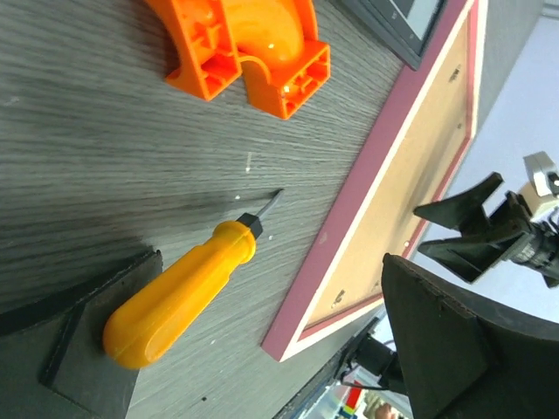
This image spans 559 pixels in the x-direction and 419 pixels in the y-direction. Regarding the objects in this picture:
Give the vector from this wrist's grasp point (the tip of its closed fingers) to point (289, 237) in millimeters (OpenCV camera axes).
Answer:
(11, 0, 102)

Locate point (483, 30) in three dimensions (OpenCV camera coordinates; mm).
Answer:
(185, -163, 343)

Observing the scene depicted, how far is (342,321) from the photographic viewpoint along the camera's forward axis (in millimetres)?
434

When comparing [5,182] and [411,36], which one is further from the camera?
[411,36]

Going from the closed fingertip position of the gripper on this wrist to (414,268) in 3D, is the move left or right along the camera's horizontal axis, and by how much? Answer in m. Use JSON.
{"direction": "right", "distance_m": 0.046}

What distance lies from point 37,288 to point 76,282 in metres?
0.012

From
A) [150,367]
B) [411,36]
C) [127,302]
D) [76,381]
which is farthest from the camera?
[411,36]

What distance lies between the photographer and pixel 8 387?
6.4 cm

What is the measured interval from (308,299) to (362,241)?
11.6 centimetres

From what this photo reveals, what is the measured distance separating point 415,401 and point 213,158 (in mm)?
111

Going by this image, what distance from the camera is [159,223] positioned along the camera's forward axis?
0.144 metres

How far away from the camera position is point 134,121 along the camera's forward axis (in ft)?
0.377

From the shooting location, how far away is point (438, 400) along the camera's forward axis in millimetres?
96

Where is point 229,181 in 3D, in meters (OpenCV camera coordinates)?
(-0.022, -0.013, 0.169)

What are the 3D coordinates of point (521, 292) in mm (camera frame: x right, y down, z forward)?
(563, 194, 875)

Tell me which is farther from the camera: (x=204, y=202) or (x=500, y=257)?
(x=500, y=257)

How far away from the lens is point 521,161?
0.849 m

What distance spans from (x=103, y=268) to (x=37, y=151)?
0.051 meters

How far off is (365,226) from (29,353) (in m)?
0.324

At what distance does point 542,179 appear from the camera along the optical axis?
43.8cm

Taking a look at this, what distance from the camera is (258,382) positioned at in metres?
0.350

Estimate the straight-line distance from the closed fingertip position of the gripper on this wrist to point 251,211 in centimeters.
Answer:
5.1

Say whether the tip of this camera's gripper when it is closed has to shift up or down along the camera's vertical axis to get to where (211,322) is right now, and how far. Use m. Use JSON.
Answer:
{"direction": "down", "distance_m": 0.046}

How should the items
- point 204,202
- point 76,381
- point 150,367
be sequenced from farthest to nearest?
point 150,367 > point 204,202 > point 76,381

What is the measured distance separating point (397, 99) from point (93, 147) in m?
0.230

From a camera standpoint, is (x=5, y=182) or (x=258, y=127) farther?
(x=258, y=127)

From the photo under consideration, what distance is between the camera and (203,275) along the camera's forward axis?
4.91 inches
